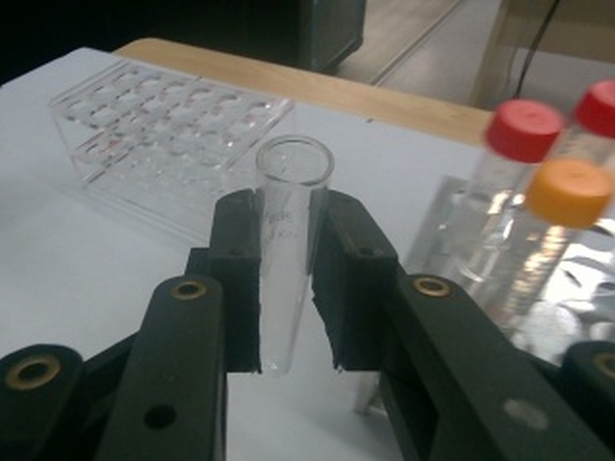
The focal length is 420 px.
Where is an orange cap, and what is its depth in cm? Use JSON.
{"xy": [569, 193], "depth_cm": 11.5}
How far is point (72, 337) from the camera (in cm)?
24.1
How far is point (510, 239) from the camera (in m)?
0.139
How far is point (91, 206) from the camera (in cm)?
32.3
